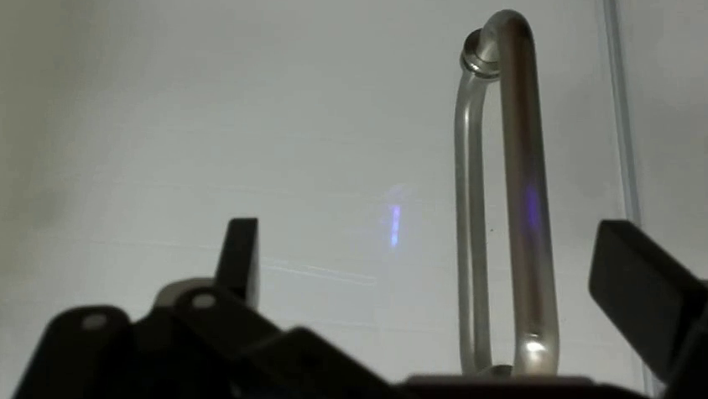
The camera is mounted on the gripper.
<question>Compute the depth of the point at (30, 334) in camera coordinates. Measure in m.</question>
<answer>Around 0.957 m</answer>
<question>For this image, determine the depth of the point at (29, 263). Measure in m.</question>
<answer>Around 0.983 m</answer>
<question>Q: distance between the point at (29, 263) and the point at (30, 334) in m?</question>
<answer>Around 0.114 m</answer>
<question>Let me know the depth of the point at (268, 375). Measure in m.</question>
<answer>Around 0.090 m</answer>
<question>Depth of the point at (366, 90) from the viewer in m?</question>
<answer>Around 1.054 m</answer>
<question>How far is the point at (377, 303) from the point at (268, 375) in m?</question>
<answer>Around 0.905 m</answer>
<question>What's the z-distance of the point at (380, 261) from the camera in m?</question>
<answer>Around 0.997 m</answer>
